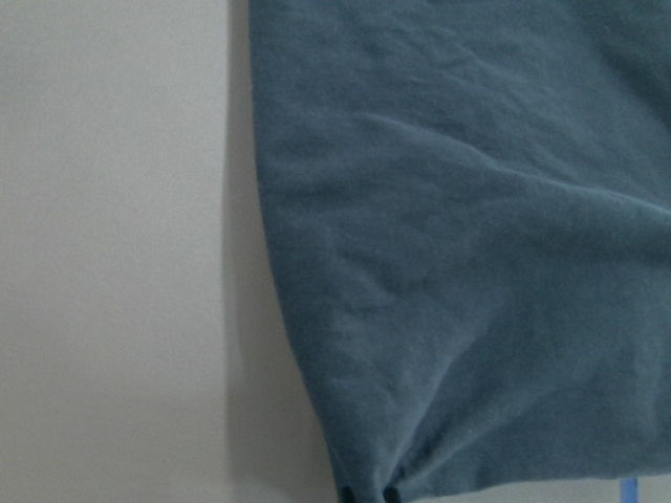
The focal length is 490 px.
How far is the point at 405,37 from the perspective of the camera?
7.55 inches

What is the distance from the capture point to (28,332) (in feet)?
0.447

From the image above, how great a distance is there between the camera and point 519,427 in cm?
18.2

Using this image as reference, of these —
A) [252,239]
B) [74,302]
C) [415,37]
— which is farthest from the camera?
[415,37]

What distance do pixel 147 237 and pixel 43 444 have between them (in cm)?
6.4

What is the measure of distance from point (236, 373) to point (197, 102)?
0.297ft

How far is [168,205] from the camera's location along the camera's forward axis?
0.155m

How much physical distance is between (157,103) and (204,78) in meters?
0.019

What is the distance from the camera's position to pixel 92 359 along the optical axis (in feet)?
0.462

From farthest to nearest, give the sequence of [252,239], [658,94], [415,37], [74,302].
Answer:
[658,94]
[415,37]
[252,239]
[74,302]

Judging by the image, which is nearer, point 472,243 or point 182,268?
point 182,268

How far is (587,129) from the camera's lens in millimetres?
215

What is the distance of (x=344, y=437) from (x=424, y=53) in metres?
0.146

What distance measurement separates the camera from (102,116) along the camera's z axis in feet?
0.498

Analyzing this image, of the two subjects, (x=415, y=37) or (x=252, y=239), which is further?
(x=415, y=37)

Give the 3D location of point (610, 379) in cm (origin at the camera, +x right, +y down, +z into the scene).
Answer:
(11.0, 5.0, 19.5)

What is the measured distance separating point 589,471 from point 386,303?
11.1 cm

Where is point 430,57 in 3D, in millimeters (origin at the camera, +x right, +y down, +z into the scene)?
(37, -78, 194)

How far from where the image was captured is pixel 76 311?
0.141 m

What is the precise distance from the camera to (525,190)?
0.609ft

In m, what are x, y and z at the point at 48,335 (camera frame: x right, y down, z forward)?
(-0.081, 0.023, 0.138)

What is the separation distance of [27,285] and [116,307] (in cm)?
2.4

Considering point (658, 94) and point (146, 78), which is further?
point (658, 94)
